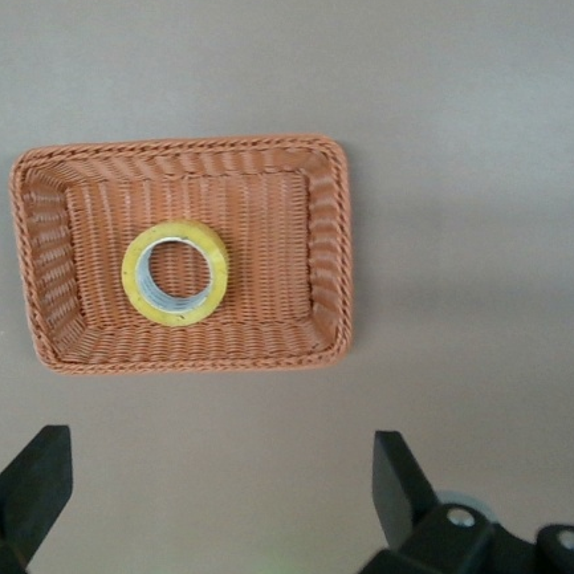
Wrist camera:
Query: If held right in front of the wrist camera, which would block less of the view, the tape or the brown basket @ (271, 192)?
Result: The tape.
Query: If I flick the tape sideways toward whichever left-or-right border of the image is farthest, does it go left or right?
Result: Right.
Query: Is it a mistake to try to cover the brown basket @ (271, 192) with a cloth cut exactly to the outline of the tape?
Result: Yes.
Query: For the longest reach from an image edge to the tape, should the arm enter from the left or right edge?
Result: Right.
